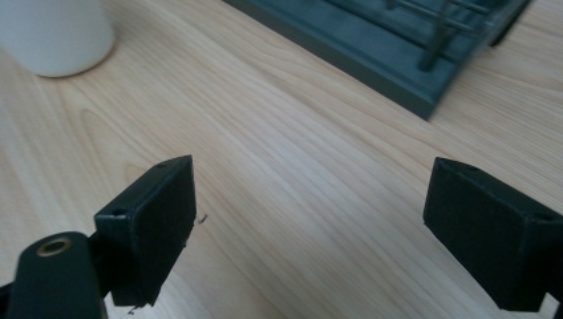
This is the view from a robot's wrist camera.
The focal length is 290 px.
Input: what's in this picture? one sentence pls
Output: Two black gripper fingers over a light wood-grain surface, with part of a white rounded object at top left and a dark rack-like item with bars at top right.
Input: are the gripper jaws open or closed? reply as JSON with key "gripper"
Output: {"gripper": "open"}
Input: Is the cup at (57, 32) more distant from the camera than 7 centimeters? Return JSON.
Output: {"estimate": true}
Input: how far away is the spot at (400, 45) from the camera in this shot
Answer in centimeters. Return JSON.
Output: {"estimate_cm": 17.4}
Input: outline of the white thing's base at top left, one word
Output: round
